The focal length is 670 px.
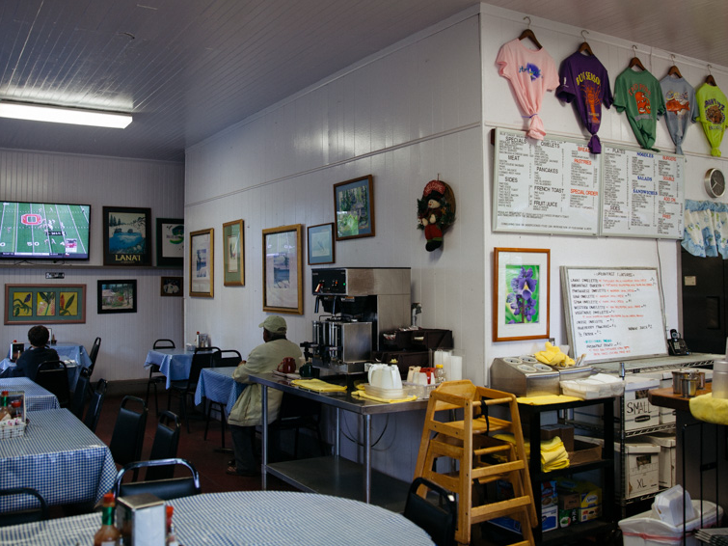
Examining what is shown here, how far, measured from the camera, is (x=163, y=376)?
791cm

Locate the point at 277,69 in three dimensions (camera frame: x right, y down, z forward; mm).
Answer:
(-766, -1794, 5894)

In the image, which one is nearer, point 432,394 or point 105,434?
point 432,394

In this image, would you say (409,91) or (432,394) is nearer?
(432,394)

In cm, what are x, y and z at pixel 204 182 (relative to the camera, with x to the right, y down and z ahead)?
(-209, -119, 883)

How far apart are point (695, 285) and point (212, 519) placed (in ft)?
15.5

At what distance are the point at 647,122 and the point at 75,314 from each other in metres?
7.95

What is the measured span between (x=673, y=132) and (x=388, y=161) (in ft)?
7.67

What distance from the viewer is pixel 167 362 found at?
7603 mm

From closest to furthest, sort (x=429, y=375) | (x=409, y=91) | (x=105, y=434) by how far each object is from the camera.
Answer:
(x=429, y=375), (x=409, y=91), (x=105, y=434)

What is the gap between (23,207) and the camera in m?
9.26

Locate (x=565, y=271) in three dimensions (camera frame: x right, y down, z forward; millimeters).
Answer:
(1449, -11, 4783)

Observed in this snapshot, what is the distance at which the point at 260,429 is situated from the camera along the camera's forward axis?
231 inches

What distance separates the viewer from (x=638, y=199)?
5.15 m

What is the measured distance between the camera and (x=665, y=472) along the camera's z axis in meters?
4.53

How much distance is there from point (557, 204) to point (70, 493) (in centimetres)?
350

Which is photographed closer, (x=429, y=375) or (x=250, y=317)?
(x=429, y=375)

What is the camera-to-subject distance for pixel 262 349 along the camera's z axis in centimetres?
556

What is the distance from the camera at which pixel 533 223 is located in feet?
15.1

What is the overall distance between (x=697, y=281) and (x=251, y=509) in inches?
181

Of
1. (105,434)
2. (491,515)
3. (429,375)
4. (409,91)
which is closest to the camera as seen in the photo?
(491,515)

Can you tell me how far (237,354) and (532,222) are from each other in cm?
423

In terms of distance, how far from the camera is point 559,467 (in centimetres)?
397
